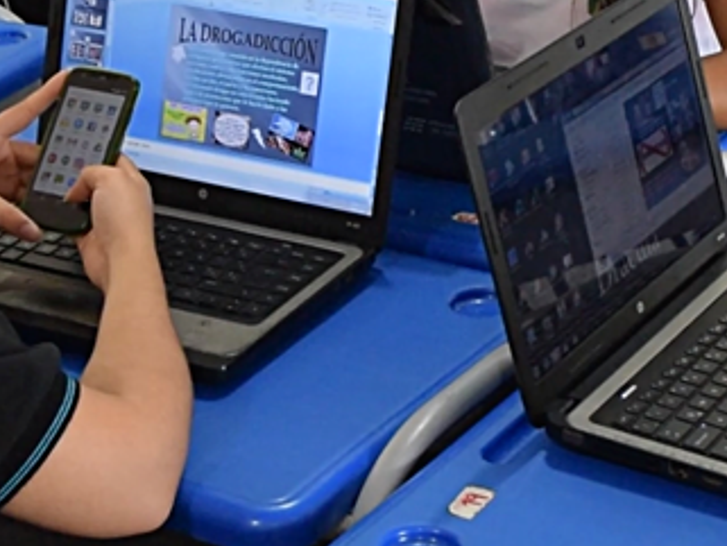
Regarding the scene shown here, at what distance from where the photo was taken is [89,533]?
4.00 ft

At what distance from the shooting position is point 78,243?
1.46 meters

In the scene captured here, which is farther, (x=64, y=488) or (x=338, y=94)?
(x=338, y=94)

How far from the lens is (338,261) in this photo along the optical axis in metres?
1.51

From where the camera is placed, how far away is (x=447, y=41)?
1.56 meters

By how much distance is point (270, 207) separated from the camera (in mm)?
1565

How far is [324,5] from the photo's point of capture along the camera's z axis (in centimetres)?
152

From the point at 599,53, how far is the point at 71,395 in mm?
456

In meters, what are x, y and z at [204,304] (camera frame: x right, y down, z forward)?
(-0.12, 0.02, 1.46)

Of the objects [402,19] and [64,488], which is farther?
[402,19]

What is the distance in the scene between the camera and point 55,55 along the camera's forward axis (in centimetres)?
164

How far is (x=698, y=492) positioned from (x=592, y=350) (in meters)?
0.14

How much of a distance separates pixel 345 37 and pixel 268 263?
0.19 meters

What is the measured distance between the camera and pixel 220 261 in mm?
1514

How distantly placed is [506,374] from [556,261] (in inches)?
5.1

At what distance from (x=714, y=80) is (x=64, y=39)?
61 centimetres

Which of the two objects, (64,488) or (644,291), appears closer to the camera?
(64,488)

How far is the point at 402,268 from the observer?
156 cm

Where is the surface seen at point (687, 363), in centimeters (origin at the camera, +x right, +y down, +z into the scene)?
(23, 6, 135)

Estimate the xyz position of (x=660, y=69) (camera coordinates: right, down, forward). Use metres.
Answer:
(0.23, -0.15, 1.45)

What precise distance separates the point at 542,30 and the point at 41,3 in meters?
2.30
